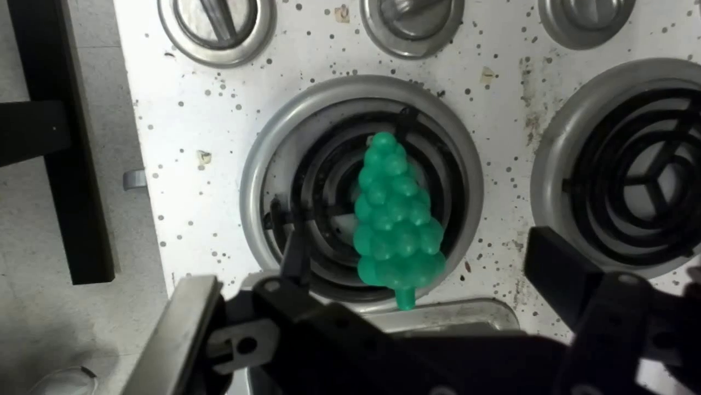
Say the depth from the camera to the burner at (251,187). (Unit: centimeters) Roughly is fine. Approx. 21 centimeters.
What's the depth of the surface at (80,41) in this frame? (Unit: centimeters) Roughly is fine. Approx. 68 centimeters.
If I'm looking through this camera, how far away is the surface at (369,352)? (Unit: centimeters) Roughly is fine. Approx. 8 centimeters.
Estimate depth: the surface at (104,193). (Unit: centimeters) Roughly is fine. Approx. 75 centimeters.
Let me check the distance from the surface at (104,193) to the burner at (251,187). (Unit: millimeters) Approx. 674 millimeters.
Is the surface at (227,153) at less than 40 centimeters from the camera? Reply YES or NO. YES.
